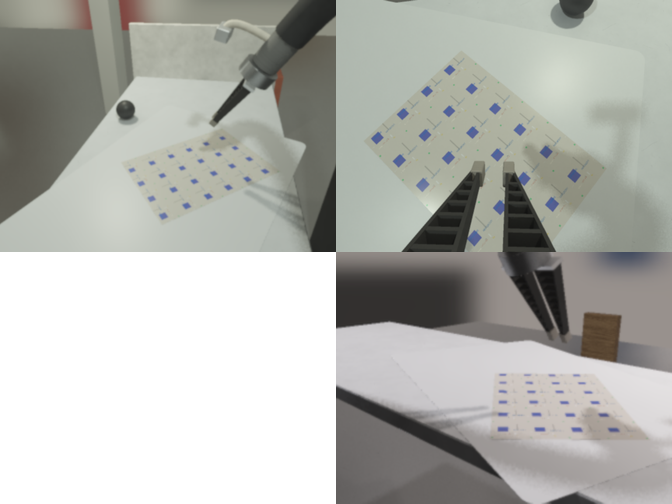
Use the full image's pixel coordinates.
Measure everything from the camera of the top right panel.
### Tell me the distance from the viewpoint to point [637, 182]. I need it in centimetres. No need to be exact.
27

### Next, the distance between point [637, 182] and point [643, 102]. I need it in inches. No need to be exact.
5

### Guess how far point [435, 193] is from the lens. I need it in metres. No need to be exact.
0.27

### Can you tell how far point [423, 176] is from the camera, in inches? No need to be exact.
11

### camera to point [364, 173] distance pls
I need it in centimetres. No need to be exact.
28

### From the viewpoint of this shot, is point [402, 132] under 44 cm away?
Yes.

